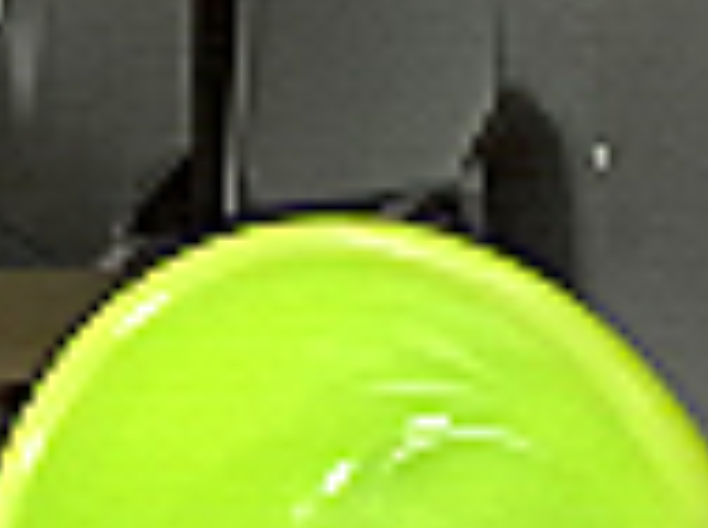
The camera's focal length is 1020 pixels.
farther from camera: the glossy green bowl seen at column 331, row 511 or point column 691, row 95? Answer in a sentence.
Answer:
The farther one is point column 691, row 95.
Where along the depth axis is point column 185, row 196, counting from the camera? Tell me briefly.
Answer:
592 millimeters, roughly.
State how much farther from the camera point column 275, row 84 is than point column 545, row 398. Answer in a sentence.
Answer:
I'd say 458 millimeters.
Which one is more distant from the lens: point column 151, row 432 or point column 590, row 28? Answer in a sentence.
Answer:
Point column 590, row 28 is the farther one.
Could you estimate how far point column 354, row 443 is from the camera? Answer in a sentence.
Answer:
It's 169 millimeters away.
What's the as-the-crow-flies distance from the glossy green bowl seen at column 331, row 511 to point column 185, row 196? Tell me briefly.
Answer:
About 438 millimeters.
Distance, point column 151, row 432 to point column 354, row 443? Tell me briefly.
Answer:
roughly 31 millimeters
